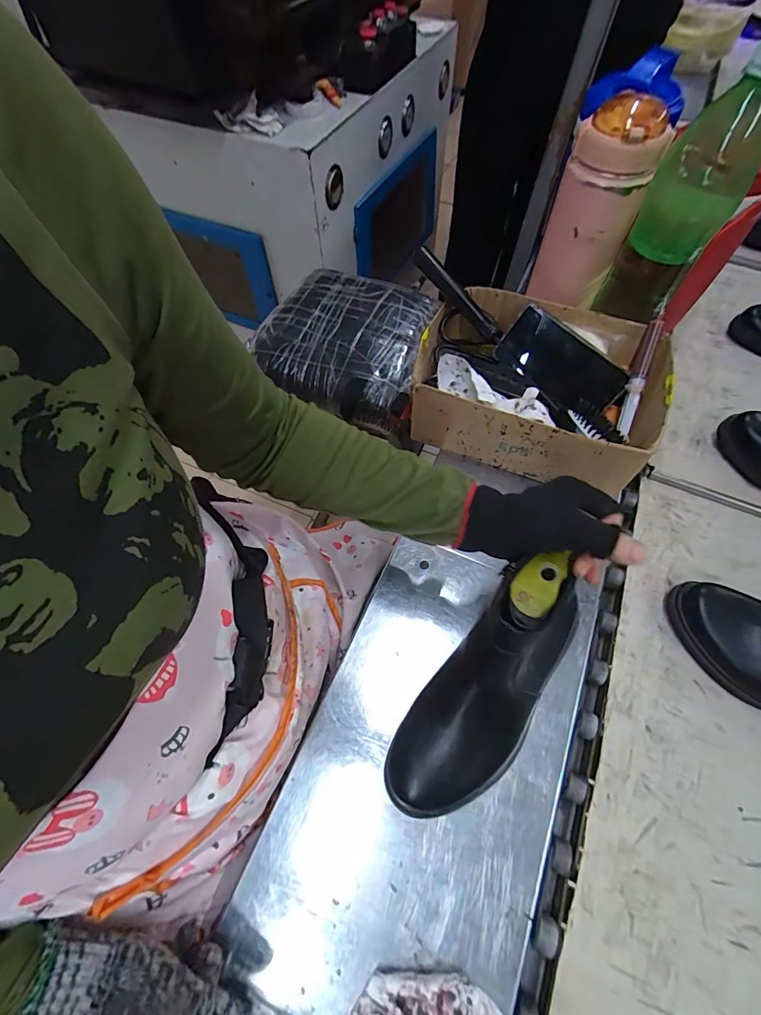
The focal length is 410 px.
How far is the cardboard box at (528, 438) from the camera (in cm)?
51.9
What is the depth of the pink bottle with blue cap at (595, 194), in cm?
49.4
